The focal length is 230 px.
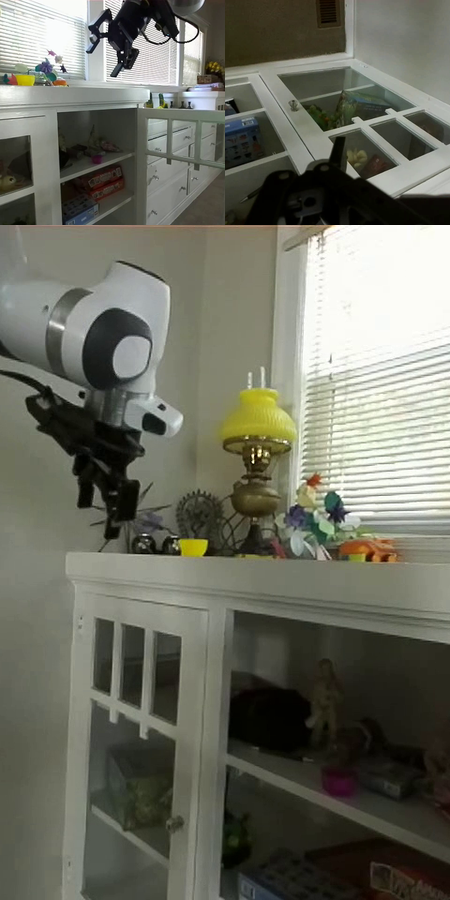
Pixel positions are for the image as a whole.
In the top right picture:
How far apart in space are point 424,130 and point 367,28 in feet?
2.312

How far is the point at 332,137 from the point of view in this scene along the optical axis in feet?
2.154

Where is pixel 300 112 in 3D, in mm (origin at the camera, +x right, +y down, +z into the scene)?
(-118, 2, 767)

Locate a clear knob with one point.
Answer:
(293, 105)

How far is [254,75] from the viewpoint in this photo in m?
1.083

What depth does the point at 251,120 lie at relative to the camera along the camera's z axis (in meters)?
0.835

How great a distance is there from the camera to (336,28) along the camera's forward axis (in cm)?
128.9

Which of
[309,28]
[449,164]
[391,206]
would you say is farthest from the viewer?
[309,28]

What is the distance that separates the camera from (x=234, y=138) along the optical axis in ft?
2.633

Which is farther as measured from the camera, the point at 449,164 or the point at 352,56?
the point at 352,56

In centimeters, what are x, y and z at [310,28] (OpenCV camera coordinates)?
(-13.9, -43.6, 122.0)

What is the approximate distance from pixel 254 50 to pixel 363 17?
56.5 cm

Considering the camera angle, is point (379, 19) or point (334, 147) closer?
point (334, 147)

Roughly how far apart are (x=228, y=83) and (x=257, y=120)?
1.034 ft

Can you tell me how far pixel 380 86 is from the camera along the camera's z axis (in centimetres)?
104.0

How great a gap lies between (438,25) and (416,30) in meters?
0.109

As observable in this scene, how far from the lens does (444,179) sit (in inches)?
18.67

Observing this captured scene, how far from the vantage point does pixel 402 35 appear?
962 mm
